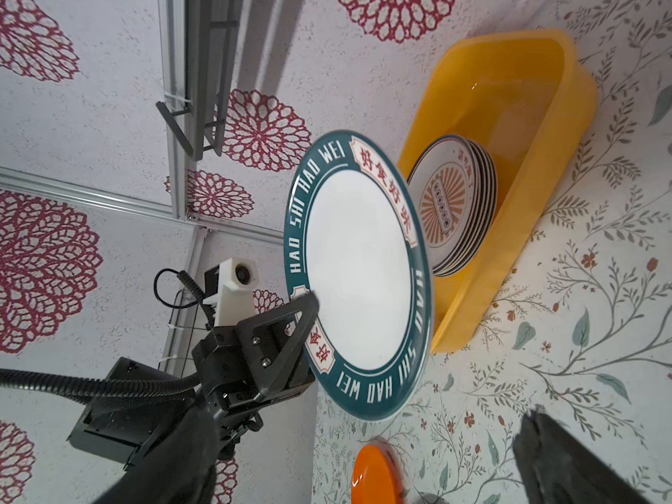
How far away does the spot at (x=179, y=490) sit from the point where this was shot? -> From the viewpoint of this photo, the spot at (x=179, y=490) is 82 millimeters away.
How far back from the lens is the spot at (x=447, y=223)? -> From where the picture was taken, the spot at (x=447, y=223) is about 402 millimeters away.
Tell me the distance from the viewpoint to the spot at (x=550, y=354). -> The camera is separated from the spot at (x=550, y=354) by 281 millimeters.
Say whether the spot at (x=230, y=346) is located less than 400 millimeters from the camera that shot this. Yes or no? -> yes
